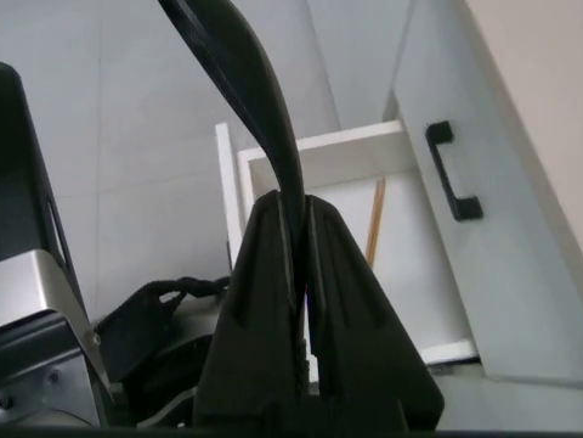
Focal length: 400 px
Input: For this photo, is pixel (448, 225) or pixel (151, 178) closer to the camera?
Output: pixel (448, 225)
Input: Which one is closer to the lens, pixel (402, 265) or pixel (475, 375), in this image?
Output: pixel (475, 375)
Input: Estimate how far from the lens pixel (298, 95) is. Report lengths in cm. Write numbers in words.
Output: one hundred nineteen centimetres
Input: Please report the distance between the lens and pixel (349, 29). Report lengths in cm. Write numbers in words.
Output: seventy-three centimetres
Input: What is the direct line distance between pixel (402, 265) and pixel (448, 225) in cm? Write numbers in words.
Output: twenty-four centimetres
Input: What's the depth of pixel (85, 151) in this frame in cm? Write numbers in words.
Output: one hundred twenty-seven centimetres
